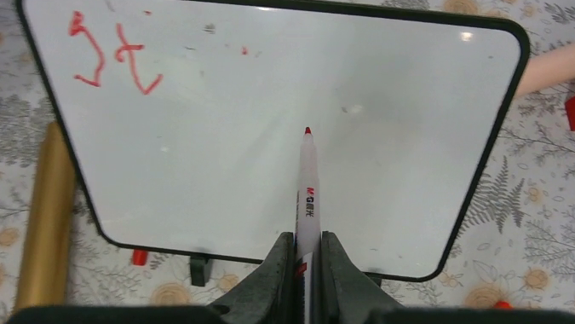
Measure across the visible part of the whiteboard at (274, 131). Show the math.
Physical size ≈ 29.2 cm
Edges: (56, 110), (485, 152)
Apparent size = √((485 − 56)² + (152 − 110)²) = 431 px
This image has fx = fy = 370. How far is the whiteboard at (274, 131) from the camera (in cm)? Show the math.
Distance = focal length × physical size / apparent size = 370 × 29.2 / 431 = 25.1 cm
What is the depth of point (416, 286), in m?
0.340
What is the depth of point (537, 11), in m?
0.400
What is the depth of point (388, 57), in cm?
21.2
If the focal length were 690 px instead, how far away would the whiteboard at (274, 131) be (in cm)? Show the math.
Distance = focal length × physical size / apparent size = 690 × 29.2 / 431 = 46.7 cm
